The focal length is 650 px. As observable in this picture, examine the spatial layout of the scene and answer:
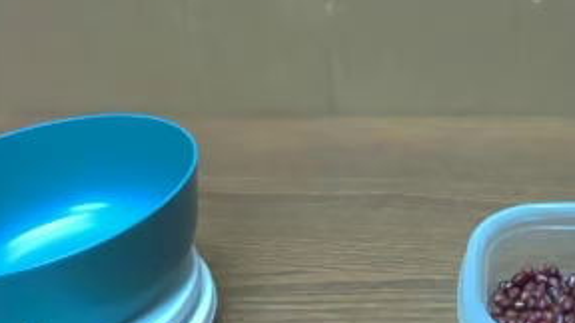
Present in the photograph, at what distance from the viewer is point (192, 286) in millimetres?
372

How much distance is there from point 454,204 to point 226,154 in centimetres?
22.6

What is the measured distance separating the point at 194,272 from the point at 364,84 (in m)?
0.315

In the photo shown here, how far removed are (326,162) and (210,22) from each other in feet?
0.655

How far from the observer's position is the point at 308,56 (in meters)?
0.640

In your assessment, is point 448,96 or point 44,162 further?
point 448,96

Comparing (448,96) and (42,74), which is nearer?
(448,96)

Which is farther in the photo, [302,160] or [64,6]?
[64,6]

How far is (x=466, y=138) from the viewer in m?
0.573

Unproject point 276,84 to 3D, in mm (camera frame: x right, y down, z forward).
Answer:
(-9, -79, 664)

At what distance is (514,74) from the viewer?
58.4 centimetres

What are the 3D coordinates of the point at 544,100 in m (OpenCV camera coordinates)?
(0.243, -0.057, 0.586)

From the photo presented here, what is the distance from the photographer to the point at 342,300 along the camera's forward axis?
399 millimetres

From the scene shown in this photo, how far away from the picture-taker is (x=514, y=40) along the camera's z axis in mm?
570

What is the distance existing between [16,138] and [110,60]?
299 mm

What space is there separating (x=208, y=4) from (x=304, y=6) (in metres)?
0.098

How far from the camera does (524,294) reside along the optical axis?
1.027 feet

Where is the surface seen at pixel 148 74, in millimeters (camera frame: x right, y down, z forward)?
(-144, -93, 705)

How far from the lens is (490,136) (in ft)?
1.871

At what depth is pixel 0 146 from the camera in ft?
1.391

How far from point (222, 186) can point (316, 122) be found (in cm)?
14.1

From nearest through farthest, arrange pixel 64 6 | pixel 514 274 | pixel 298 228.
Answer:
pixel 514 274 < pixel 298 228 < pixel 64 6

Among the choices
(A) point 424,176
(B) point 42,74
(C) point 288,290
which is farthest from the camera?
(B) point 42,74
